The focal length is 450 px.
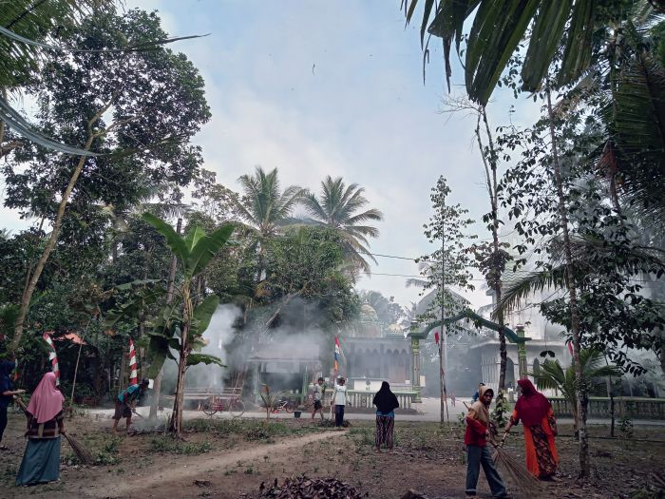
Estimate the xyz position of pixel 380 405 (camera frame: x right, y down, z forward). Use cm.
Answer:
(109, 353, 1025)

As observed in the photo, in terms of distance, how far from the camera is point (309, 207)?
3128 cm

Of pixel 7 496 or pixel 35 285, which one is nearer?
pixel 7 496

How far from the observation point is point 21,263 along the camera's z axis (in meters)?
12.6

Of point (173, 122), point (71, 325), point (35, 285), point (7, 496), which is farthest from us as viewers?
point (71, 325)

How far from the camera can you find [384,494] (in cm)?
633

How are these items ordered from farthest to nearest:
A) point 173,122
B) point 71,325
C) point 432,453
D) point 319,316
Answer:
point 319,316 > point 71,325 > point 173,122 > point 432,453

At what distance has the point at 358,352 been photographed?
28.8 metres

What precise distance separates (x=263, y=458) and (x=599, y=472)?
6079 mm

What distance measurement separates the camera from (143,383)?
11688mm

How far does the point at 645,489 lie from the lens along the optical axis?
527 centimetres

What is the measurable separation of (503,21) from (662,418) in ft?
74.6

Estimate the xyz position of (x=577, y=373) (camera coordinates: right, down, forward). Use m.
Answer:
(4.00, 2.02, 7.40)

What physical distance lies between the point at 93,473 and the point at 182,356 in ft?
11.3

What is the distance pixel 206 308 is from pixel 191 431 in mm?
3253

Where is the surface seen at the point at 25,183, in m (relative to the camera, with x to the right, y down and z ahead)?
(-8.88, -1.89, 13.08)

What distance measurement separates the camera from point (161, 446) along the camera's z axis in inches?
368

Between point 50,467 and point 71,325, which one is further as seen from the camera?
point 71,325

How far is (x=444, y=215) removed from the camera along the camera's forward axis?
15148mm

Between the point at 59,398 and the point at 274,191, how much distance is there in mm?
21758

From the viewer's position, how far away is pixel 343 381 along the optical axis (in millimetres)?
14008

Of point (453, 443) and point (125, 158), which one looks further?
point (125, 158)

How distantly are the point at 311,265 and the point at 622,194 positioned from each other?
16.8 meters
